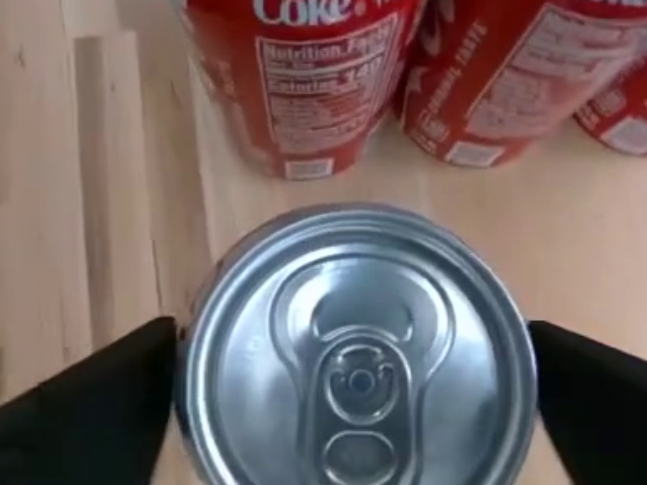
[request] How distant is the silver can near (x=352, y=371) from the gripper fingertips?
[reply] Roughly 0.6 in.
